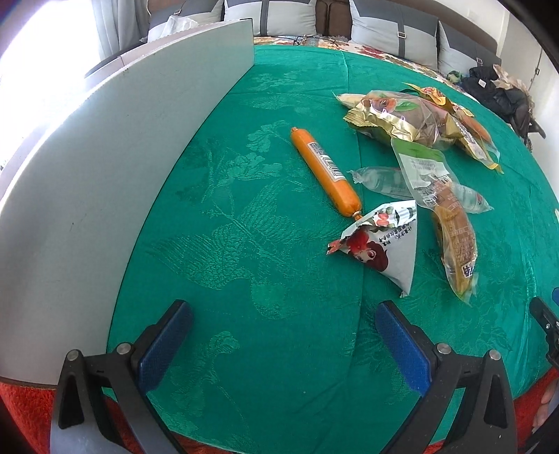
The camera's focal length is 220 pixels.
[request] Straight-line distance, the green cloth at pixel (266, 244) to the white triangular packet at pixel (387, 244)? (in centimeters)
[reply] around 7.0 centimeters
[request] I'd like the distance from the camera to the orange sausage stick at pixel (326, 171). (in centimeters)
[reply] around 14.2 centimeters
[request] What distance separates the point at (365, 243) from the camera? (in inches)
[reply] around 4.2 inches
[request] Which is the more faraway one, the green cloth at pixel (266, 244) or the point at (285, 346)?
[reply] the green cloth at pixel (266, 244)
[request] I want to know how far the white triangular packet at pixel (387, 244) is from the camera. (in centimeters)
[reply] around 9.8 centimeters
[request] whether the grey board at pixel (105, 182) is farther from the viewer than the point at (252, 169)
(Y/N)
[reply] N
